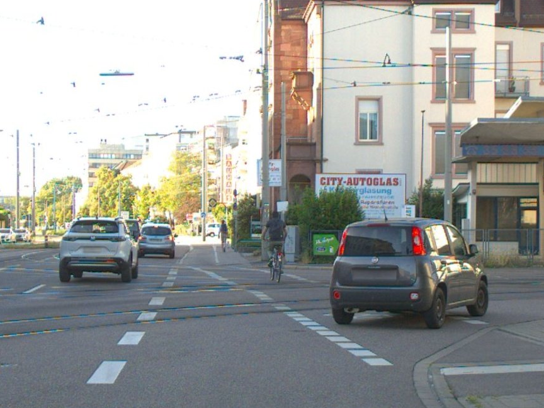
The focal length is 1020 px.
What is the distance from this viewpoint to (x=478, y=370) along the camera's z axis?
403 inches

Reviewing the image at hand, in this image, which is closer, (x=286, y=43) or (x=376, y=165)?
(x=376, y=165)

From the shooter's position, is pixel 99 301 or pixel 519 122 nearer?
pixel 99 301

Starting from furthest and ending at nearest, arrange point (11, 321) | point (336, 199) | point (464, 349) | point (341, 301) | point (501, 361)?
point (336, 199), point (11, 321), point (341, 301), point (464, 349), point (501, 361)

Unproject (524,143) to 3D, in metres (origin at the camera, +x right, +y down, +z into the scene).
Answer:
(9.08, -2.06, 36.98)

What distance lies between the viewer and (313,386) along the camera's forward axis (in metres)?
9.17

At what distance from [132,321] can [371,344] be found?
180 inches

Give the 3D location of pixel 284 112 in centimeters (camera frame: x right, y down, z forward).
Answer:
(76, -523, 6124)

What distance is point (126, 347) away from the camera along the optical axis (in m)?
11.9

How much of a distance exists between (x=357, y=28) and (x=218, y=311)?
40.8 meters

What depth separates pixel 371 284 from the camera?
1416 centimetres

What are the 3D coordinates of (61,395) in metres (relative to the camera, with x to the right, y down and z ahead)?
(-1.82, 1.58, 8.70)

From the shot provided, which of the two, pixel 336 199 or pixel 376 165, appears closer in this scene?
pixel 336 199

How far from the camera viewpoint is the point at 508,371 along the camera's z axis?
400 inches

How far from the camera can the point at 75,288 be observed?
23.5 meters

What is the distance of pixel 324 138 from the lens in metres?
55.9

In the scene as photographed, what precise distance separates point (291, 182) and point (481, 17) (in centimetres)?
1428

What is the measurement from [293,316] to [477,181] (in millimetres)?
32956

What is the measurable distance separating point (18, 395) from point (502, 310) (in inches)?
421

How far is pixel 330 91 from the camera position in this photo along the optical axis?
183ft

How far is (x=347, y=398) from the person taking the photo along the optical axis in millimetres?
8738

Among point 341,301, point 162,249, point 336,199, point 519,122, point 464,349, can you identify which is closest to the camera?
point 464,349

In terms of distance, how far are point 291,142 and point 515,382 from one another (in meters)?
52.2
